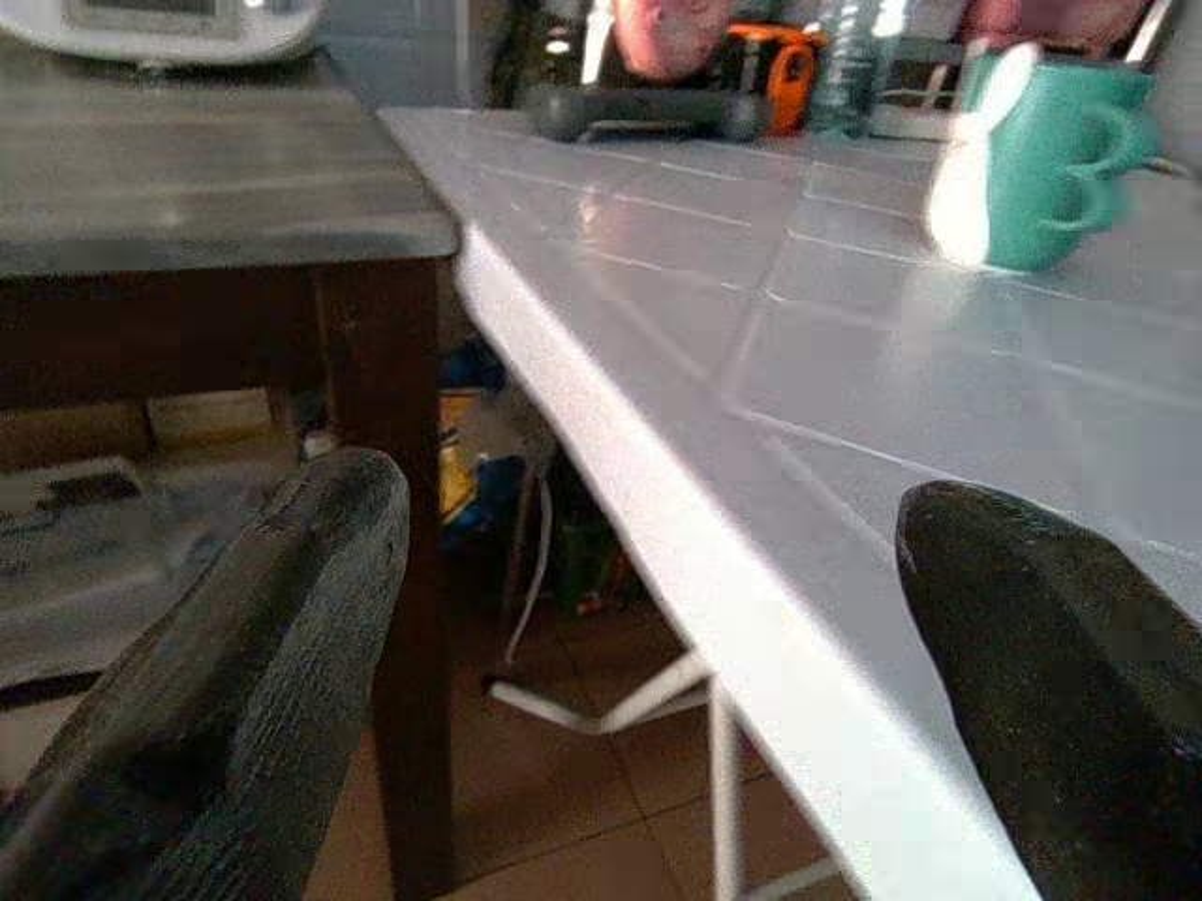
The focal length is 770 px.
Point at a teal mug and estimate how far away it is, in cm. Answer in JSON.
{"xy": [1048, 132], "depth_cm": 32.7}
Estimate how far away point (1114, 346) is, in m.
0.304
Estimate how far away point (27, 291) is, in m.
0.312
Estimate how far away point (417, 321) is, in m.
0.389
